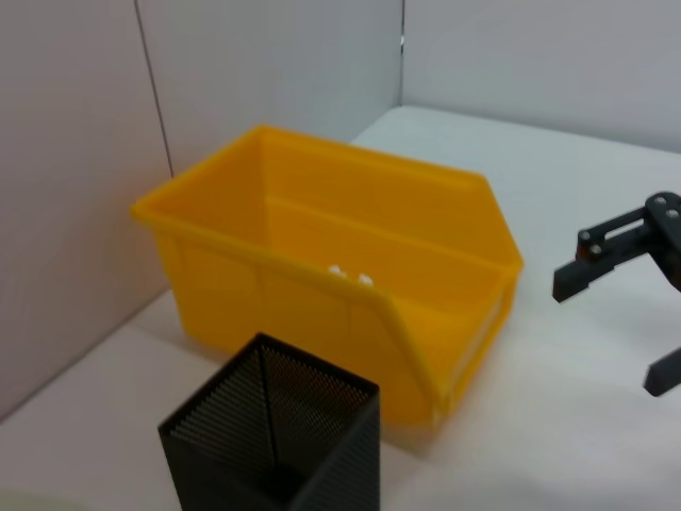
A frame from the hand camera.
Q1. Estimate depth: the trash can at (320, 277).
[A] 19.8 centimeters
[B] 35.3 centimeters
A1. [B]

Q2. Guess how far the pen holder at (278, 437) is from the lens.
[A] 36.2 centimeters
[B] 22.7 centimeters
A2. [A]

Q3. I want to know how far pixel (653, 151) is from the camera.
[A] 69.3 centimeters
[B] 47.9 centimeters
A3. [A]

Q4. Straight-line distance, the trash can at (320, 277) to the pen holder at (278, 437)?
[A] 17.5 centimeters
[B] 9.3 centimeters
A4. [B]

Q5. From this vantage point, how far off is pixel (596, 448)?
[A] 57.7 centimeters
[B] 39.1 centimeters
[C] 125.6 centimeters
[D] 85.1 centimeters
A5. [B]

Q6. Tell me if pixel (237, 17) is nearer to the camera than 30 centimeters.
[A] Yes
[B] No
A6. [B]

